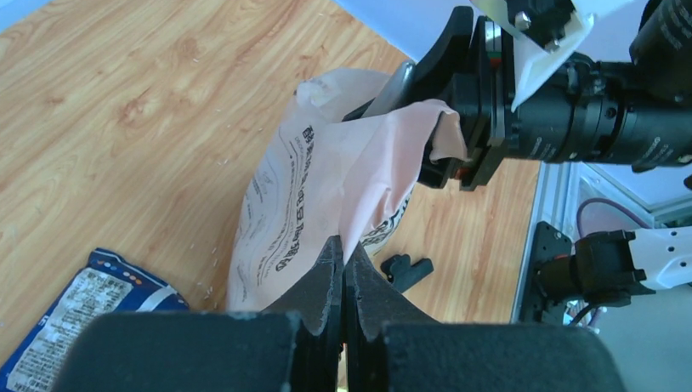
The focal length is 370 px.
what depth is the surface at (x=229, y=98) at 46.9 centimeters
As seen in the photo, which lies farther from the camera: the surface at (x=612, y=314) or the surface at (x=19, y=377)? The surface at (x=612, y=314)
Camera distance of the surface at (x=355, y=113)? 27.2 centimeters
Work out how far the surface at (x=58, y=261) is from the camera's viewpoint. 33.8 centimeters
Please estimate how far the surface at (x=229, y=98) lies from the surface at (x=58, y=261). 25.6 centimeters
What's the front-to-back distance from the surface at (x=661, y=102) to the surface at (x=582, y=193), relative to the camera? 49.7 centimeters
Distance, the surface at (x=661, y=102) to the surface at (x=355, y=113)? 17.7 centimeters
